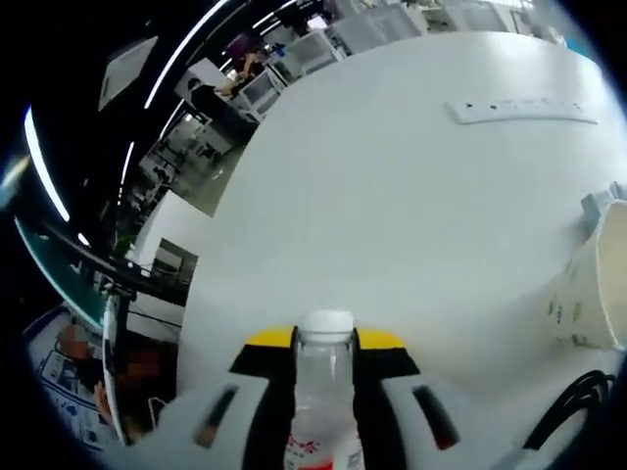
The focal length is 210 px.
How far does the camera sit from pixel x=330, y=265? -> Around 183 mm.
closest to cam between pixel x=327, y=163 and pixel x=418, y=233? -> Pixel x=418, y=233 is closer.
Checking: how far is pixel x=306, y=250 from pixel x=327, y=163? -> That's roughly 122 mm.
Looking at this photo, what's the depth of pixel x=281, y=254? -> Depth: 223 mm.
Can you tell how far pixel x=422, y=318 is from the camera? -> Roughly 122 mm.
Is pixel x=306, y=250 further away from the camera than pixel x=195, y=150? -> No
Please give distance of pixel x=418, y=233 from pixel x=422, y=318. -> approx 66 mm
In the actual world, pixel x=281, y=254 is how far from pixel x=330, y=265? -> About 67 mm apart.
